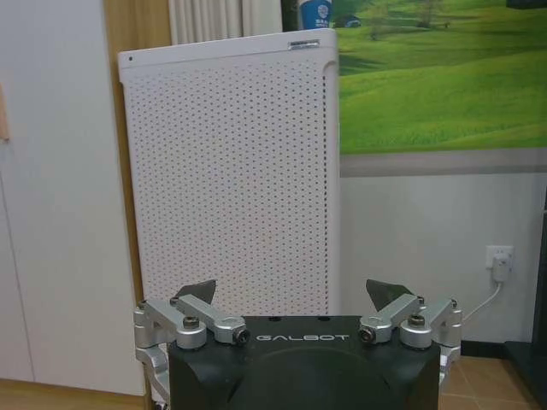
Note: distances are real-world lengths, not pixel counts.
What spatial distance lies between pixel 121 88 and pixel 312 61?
1.667 ft

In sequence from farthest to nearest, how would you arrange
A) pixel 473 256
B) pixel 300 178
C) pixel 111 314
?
pixel 473 256
pixel 111 314
pixel 300 178

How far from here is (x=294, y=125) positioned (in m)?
0.791

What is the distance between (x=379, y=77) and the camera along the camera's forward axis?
118.1 centimetres

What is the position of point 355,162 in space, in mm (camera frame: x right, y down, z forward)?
(304, -172, 1249)

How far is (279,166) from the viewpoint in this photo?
0.814m

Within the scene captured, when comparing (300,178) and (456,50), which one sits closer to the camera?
(300,178)

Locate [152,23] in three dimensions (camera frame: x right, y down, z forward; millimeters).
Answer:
(-382, -587, 1059)

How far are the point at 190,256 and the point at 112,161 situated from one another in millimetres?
328

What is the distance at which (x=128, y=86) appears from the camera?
0.864 m

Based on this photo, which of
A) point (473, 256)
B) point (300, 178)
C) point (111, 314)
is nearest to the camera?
point (300, 178)

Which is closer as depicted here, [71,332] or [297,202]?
[297,202]

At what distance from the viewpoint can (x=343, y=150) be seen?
1.213m

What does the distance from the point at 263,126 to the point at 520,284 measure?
42.87 inches

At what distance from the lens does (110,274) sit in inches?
37.79

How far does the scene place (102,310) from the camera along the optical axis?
0.986 meters

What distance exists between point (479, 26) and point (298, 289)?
1033mm

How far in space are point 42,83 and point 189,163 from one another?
1.525 ft

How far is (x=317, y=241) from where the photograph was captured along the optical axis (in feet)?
2.707

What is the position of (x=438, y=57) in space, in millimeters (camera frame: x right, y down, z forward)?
(556, -513, 1130)

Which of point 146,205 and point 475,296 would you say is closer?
point 146,205

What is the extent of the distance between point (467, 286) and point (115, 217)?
47.95 inches

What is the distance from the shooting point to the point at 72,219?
95.6 centimetres
